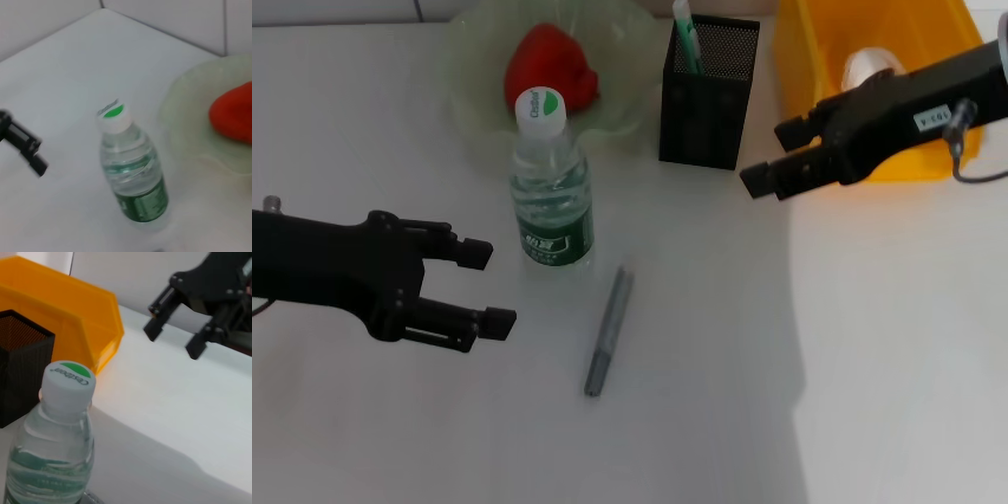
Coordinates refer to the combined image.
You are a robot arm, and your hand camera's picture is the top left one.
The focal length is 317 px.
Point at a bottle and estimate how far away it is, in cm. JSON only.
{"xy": [133, 174], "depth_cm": 30.7}
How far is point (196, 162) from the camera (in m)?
0.433
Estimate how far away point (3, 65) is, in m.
0.760
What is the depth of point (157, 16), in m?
0.675
